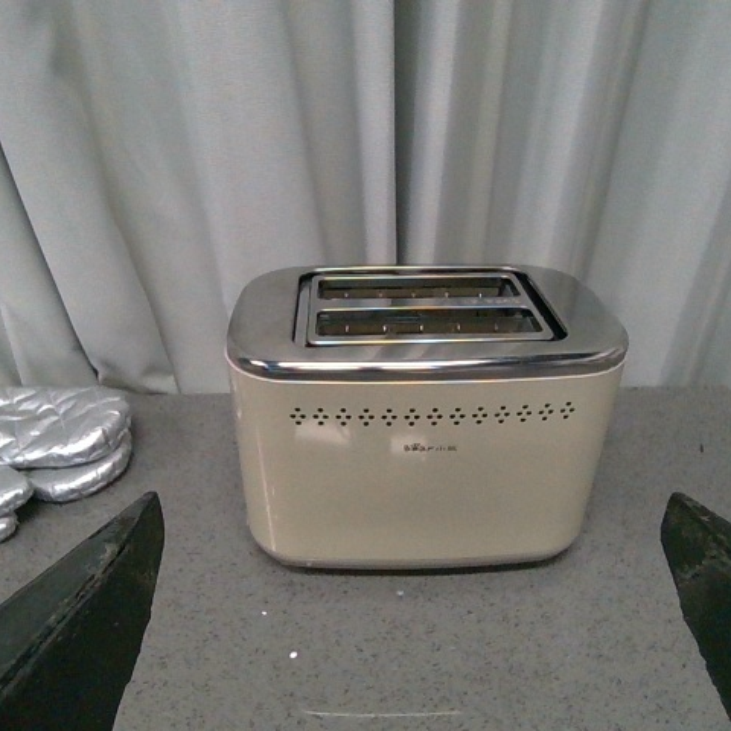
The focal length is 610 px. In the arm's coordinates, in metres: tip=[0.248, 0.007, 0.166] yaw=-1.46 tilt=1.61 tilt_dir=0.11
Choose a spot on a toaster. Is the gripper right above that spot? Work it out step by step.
Toaster: at (427, 413)
Where the gripper would land: below the picture
Error right in the picture ≈ 0.033 m
Error up in the picture ≈ 0.223 m
Picture right, in the arm's axes = (cos(yaw), sin(yaw)) = (cos(-1.46), sin(-1.46)) = (0.111, -0.994)
Picture up, in the arm's axes = (-sin(yaw), cos(yaw)) = (0.994, 0.111)
Move = error right × picture right + error up × picture up = 0.033 × (0.111, -0.994) + 0.223 × (0.994, 0.111) = (0.225, -0.008) m
Goal = tip + move = (0.248, 0.007) + (0.225, -0.008) = (0.473, -0.001) m
Distance to move = √(0.225² + (-0.008)²) = 0.225 m
Lined up (within 0.02 m)? 0.225 ≥ 0.02, so no
